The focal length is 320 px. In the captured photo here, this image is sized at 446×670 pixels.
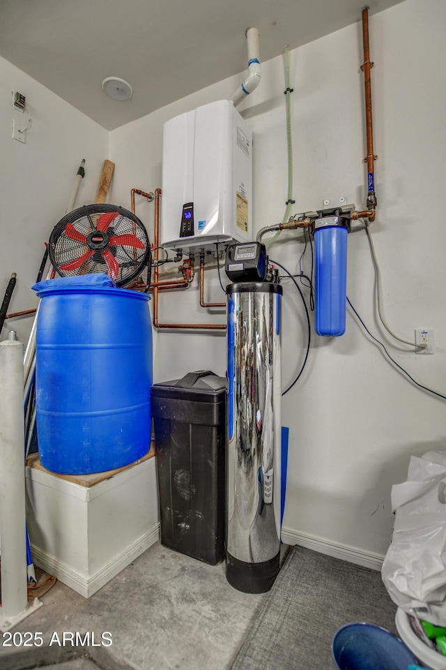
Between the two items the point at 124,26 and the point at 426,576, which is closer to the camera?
the point at 426,576

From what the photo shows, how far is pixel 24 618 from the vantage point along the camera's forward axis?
1163 mm

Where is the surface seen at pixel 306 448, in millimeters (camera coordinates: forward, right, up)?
(1570, 406, -547)

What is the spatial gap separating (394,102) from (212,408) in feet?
5.08

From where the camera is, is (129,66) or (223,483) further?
(129,66)

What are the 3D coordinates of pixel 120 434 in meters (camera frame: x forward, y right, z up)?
(1.42, -0.45, -0.43)

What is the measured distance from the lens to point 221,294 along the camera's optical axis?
5.99ft

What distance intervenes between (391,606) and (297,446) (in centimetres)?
65

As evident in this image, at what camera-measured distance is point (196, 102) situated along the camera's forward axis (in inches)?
77.5

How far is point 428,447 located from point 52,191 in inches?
95.5

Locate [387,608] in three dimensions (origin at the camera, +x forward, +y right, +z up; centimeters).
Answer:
(118, 60, -99)

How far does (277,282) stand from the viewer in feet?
4.47

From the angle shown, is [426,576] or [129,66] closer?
[426,576]

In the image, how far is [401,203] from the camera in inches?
54.9

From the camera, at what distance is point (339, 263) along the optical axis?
1334 mm

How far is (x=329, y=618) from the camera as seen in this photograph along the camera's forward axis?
1135 mm

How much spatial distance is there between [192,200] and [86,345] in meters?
0.86

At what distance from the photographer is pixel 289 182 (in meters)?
1.63

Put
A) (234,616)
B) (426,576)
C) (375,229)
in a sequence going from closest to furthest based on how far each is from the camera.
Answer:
1. (426,576)
2. (234,616)
3. (375,229)

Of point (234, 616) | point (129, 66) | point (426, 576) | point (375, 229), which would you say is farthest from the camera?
point (129, 66)

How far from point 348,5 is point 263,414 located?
1812mm

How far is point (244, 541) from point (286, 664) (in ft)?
1.21

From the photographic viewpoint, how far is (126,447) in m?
1.45
